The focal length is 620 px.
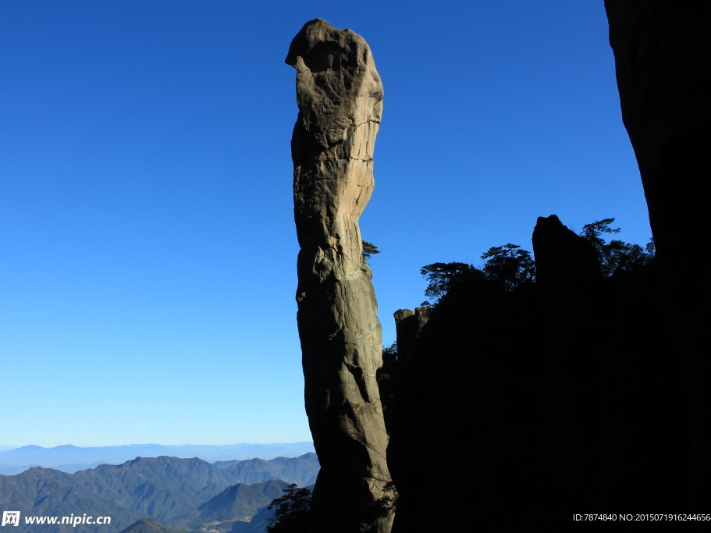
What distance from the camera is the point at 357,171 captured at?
28989 mm

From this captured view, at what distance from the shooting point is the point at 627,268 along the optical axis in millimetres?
17877

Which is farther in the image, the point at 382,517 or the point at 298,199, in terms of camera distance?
the point at 298,199

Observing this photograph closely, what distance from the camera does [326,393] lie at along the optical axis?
26.9m

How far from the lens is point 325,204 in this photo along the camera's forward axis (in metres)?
28.3

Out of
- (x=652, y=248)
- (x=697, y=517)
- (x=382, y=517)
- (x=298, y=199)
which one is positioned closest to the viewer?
(x=697, y=517)

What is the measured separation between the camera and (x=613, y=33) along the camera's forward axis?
47.9 ft

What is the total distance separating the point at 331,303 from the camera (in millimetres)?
27408

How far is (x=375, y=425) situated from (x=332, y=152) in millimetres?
12597

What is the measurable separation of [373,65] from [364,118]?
2.95 m

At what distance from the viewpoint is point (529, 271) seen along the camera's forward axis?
64.7 feet

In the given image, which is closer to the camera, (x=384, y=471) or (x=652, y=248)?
(x=652, y=248)

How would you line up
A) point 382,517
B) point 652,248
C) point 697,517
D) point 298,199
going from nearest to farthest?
point 697,517
point 652,248
point 382,517
point 298,199

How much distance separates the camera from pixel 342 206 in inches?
1121

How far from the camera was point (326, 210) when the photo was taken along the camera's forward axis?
28.2 m

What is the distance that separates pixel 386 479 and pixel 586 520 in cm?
1395

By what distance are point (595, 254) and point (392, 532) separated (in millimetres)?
10385

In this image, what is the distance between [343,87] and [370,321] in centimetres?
1136

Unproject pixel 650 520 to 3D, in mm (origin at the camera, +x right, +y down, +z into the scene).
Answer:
(5764, 4974, 12164)

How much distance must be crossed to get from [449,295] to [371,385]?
9124 millimetres

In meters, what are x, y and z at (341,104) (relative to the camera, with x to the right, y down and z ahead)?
(-0.68, -7.74, 29.45)

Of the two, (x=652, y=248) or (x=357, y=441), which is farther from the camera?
(x=357, y=441)

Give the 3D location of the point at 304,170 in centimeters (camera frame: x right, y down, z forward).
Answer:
(-242, -457, 2934)
